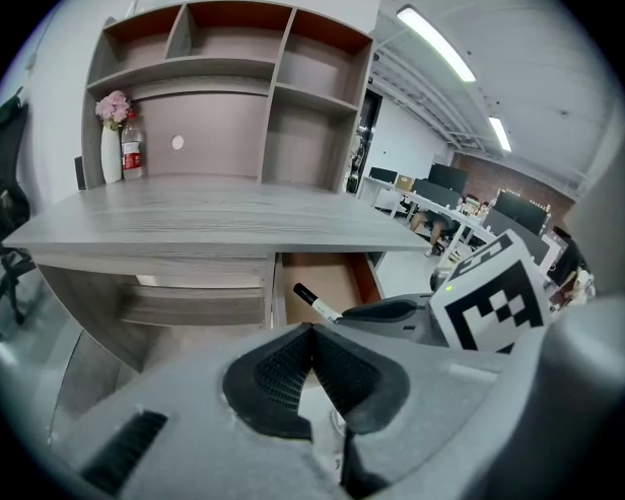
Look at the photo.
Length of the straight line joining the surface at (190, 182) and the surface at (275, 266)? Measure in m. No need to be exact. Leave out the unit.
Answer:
0.34
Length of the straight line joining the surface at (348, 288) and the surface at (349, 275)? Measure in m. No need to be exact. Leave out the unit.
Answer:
0.03
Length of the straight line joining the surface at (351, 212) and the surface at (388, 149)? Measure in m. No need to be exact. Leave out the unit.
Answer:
3.95
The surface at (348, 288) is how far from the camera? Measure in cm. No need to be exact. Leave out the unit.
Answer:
31
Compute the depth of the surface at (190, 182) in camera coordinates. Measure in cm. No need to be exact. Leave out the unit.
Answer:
32
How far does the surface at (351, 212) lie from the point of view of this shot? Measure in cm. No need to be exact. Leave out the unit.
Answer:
32
